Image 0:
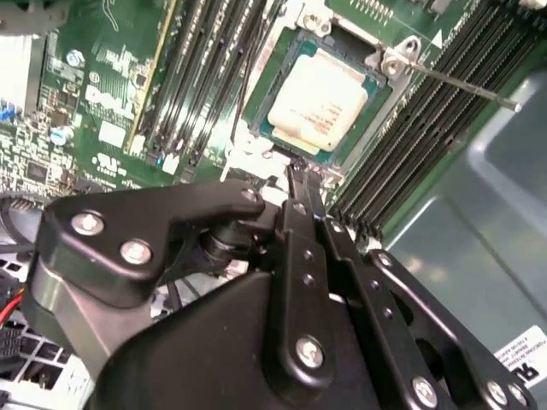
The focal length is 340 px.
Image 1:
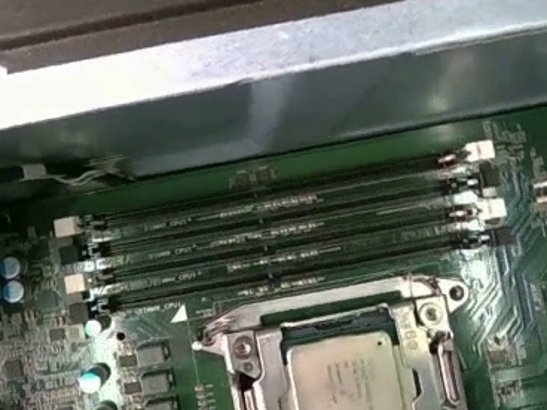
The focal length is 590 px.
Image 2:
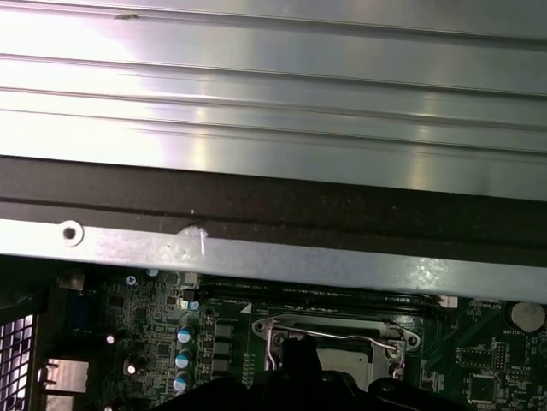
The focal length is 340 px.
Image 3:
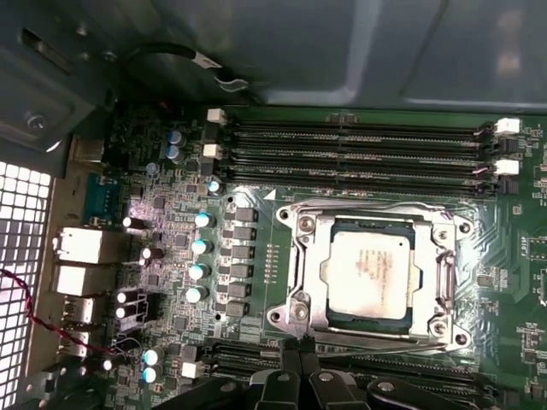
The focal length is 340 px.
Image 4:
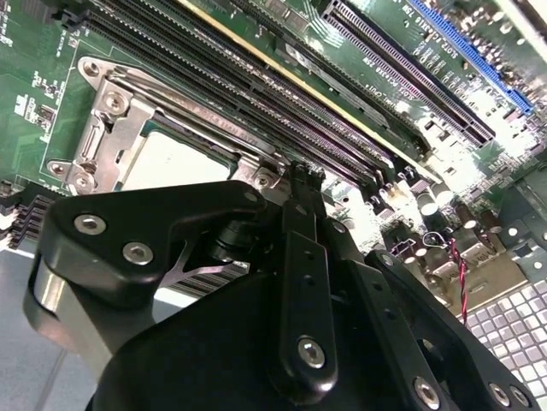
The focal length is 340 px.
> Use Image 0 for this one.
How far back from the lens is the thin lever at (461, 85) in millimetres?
131
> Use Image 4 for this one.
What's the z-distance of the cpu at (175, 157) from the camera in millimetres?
145
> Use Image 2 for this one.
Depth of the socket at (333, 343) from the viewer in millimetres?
203
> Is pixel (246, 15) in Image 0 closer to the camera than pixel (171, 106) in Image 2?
Yes.
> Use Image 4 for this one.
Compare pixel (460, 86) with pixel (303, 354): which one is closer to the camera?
pixel (303, 354)
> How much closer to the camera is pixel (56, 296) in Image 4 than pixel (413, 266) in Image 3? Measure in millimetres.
96
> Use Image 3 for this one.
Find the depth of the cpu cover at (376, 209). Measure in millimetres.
180
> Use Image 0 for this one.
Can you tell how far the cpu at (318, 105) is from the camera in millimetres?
176
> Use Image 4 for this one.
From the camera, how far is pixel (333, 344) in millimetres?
69
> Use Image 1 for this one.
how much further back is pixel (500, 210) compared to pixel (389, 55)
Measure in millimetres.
134
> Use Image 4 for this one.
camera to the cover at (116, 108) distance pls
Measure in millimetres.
131
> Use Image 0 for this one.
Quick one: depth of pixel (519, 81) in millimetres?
178
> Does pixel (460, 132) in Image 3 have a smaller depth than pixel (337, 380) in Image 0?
No.
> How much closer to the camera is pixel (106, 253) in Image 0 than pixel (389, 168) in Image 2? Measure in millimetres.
172
